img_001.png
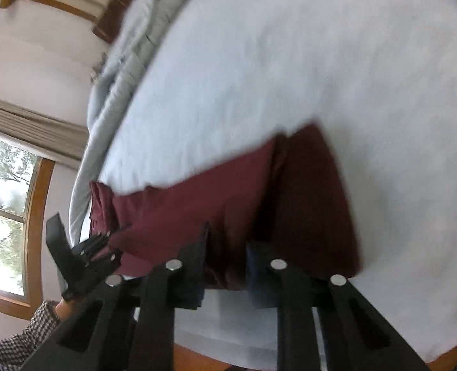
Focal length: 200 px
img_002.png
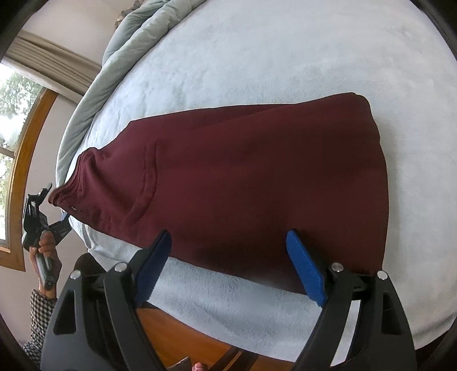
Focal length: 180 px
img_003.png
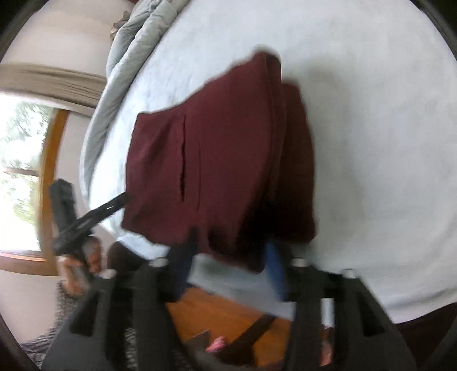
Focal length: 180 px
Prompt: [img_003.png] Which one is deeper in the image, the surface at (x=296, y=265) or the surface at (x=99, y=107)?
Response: the surface at (x=99, y=107)

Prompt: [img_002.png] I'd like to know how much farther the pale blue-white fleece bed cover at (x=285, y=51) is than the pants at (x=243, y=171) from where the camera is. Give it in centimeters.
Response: 4.8 cm

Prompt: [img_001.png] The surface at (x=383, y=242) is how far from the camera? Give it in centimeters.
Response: 11.5 cm

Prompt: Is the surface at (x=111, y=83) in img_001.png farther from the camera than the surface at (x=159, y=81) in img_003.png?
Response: yes

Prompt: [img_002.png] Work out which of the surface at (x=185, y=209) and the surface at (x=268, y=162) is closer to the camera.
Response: the surface at (x=268, y=162)

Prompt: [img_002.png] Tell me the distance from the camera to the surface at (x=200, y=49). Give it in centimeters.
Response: 32.3 cm

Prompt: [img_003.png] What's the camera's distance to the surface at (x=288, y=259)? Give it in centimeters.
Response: 8.5 cm

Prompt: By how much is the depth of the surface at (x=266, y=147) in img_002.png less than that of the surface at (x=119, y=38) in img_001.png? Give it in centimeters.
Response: 79.8 cm

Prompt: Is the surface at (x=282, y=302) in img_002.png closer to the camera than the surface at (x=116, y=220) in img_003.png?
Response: yes

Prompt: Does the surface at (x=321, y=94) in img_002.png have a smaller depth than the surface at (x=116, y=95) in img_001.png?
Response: yes

